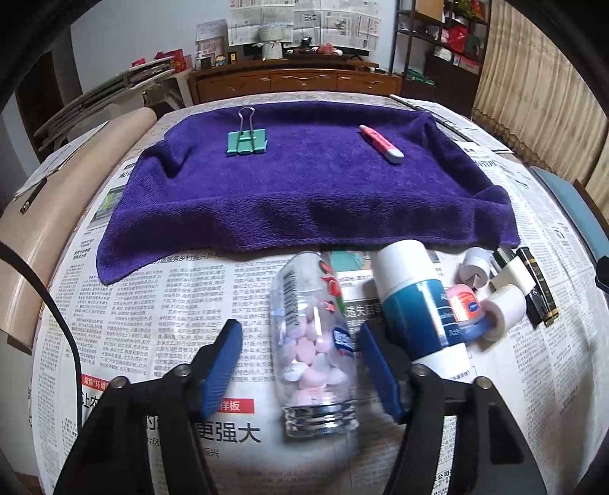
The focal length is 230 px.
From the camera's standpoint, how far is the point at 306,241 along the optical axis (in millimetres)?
145

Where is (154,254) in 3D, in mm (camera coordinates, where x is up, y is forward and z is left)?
(7, 148, 107)

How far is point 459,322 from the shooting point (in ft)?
0.338

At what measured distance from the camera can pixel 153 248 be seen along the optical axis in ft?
0.477

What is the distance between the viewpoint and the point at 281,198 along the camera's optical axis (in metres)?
0.130

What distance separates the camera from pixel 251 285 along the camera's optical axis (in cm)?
13.8

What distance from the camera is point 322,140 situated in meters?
0.239

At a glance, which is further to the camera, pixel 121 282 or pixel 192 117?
pixel 192 117

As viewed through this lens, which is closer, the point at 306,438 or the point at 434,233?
the point at 306,438

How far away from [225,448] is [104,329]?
115 mm

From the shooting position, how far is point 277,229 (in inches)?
5.51

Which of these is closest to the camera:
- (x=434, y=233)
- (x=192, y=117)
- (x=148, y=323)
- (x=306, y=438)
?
(x=306, y=438)

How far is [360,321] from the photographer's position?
126 mm

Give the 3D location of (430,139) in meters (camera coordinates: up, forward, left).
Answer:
(0.160, 0.233, -0.165)

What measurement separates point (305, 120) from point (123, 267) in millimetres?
263

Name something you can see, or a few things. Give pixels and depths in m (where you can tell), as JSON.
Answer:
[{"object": "purple towel", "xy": [304, 190]}, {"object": "wooden cabinet", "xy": [296, 80], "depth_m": 1.469}, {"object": "green binder clip", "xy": [246, 143], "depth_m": 0.218}, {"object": "small pink jar", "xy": [464, 308], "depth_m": 0.107}, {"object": "white plug", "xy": [474, 267], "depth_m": 0.123}]

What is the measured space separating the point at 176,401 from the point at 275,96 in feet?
1.670

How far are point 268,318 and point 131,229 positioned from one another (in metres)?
0.115
